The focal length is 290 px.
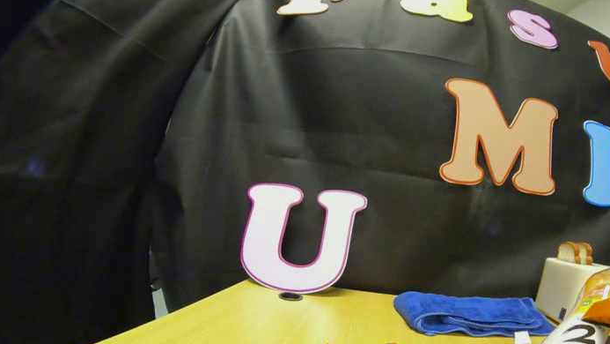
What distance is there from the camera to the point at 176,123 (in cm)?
78.2

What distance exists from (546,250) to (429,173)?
1.537 feet

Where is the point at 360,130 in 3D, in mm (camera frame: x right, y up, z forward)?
(150, 133, 776)

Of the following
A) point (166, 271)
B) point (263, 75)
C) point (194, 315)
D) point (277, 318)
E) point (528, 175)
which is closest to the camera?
point (194, 315)

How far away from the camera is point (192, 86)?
32.13 inches

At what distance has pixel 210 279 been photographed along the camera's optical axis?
2.325ft

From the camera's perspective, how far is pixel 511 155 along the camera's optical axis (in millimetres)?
628

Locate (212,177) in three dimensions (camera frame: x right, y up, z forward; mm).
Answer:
(-265, -10, 780)

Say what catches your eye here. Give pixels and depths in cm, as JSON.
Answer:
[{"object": "towel", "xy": [471, 312], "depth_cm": 44.0}, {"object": "toaster", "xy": [564, 283], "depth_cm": 40.9}]

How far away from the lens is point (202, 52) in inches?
33.39

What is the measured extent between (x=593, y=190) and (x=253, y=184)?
3.631 ft

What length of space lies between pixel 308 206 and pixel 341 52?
545mm

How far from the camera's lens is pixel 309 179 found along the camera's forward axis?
0.798 metres

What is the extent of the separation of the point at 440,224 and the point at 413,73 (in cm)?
50.1

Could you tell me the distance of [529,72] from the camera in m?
0.666

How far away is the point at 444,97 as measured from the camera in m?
0.707

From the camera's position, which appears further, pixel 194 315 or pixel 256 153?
pixel 256 153

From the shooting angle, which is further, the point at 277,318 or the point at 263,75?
the point at 263,75
